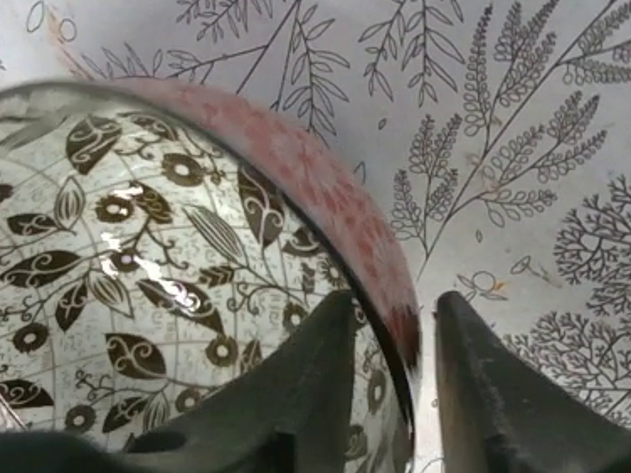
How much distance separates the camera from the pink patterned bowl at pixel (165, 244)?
Roughly 0.198 m
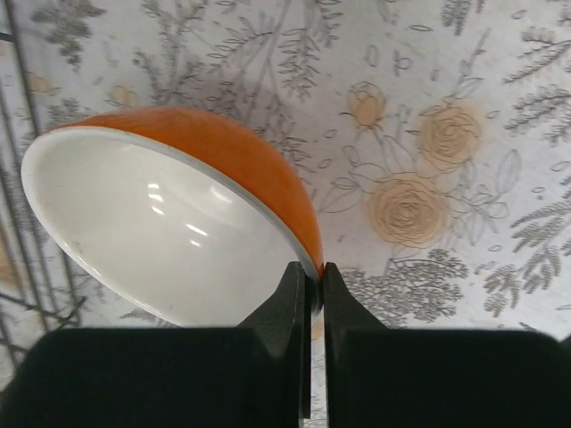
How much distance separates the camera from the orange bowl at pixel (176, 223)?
Roughly 0.189 m
